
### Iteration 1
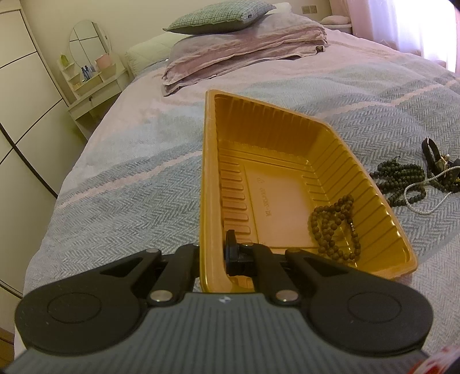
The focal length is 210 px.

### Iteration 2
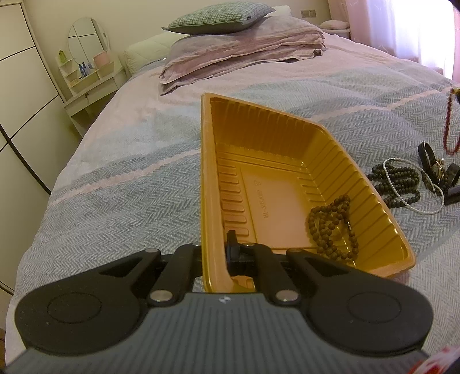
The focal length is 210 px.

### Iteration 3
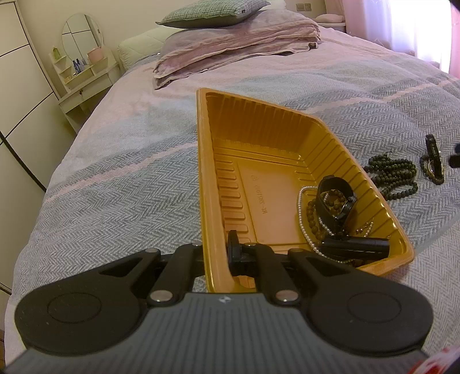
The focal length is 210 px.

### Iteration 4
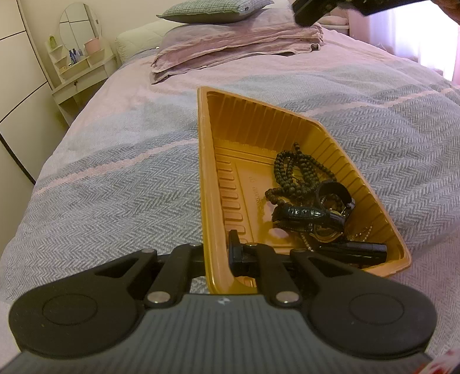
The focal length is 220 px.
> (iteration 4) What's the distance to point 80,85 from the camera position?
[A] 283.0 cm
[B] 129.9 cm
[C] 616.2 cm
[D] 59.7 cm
[B] 129.9 cm
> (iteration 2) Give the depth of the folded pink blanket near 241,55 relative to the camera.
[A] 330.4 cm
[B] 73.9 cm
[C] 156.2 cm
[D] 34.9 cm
[B] 73.9 cm
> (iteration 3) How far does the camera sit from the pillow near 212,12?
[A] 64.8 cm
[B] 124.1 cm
[A] 64.8 cm
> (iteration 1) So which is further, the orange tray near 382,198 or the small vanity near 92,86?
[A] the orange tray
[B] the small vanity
[B] the small vanity
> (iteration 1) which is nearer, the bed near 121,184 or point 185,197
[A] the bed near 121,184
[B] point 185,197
[B] point 185,197
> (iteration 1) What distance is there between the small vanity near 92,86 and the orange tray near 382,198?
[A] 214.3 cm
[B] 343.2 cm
[A] 214.3 cm
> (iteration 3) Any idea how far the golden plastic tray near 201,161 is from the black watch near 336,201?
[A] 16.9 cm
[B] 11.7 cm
[A] 16.9 cm
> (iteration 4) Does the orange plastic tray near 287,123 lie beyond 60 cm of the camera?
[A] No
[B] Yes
[A] No
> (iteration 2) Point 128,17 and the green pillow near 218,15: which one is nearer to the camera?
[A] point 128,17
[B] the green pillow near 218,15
[B] the green pillow near 218,15
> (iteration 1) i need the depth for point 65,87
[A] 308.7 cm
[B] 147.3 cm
[B] 147.3 cm
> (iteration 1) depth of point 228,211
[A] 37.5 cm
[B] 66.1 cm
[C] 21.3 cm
[C] 21.3 cm
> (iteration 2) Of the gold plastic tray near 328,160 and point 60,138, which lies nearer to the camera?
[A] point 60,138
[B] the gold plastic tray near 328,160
[B] the gold plastic tray near 328,160
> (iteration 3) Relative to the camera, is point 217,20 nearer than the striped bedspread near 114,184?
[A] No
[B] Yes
[A] No
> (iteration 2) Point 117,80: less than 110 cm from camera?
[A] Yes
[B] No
[B] No
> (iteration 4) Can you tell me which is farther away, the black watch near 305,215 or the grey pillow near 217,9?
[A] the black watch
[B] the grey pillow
[B] the grey pillow
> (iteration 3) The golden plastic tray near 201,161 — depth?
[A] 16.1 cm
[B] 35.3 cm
[A] 16.1 cm
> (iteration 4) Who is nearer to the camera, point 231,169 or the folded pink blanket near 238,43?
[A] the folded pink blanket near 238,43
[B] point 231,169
[B] point 231,169
